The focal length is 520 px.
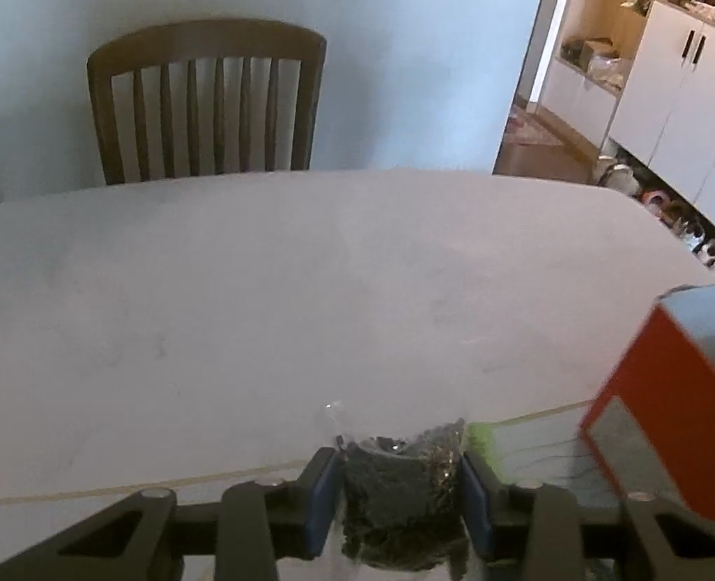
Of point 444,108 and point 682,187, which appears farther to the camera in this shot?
point 682,187

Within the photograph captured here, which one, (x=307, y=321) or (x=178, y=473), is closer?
(x=178, y=473)

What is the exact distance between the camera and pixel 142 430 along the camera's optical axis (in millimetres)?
267

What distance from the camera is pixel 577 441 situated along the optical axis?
291 millimetres

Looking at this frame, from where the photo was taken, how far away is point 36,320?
317mm

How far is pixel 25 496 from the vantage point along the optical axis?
224 millimetres

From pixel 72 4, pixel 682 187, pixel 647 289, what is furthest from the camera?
pixel 682 187

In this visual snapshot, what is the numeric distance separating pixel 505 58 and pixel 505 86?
0.262 feet

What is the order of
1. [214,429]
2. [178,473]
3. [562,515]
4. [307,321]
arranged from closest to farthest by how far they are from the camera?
1. [562,515]
2. [178,473]
3. [214,429]
4. [307,321]

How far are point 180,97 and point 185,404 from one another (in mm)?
844

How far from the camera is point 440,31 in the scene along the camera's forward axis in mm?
1093

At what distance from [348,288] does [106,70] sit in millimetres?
747

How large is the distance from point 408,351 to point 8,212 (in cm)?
39.0

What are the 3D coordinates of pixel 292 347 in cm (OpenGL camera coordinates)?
(-4.1, -3.6, -32.6)

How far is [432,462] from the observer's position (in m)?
0.131

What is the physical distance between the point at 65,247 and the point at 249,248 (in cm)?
15.7

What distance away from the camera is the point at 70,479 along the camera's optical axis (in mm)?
237

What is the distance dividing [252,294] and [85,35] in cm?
88.2

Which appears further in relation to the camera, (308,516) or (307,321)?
(307,321)

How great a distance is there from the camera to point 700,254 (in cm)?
193.7

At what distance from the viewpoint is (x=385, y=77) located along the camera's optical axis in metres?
1.141

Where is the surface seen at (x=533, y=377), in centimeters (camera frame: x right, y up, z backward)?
(11.6, -5.7, -32.8)

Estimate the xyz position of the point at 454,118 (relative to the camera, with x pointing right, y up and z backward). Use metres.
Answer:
(0.240, 0.441, -1.264)
